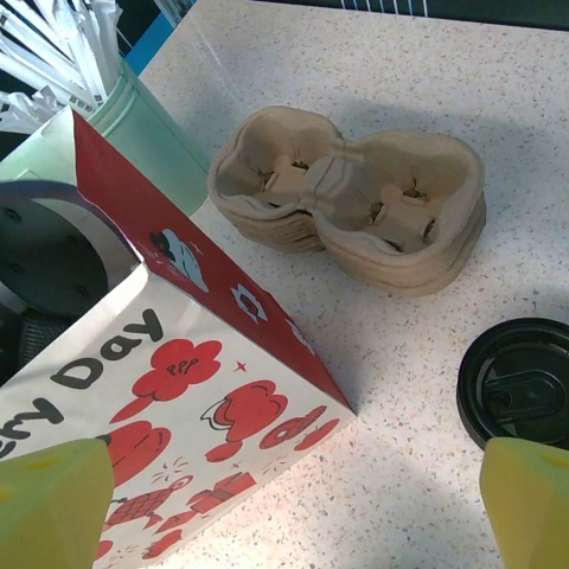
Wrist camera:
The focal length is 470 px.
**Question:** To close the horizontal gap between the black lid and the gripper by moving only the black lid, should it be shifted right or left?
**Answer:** left

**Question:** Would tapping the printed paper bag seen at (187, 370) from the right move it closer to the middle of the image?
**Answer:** no

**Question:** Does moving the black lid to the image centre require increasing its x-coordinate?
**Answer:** no

